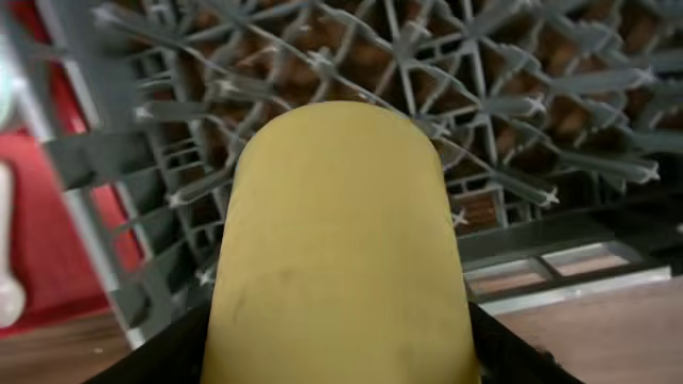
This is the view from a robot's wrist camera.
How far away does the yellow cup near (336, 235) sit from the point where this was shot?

It's 7.6 cm away.

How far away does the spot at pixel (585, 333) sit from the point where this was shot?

It's 30.9 cm away.

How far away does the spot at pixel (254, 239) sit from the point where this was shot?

It's 8.1 cm away.

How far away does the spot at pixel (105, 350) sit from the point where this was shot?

It's 34.5 cm away.

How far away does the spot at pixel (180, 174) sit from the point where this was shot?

It's 28.5 cm away.

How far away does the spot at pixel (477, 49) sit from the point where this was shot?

It's 25.4 cm away.

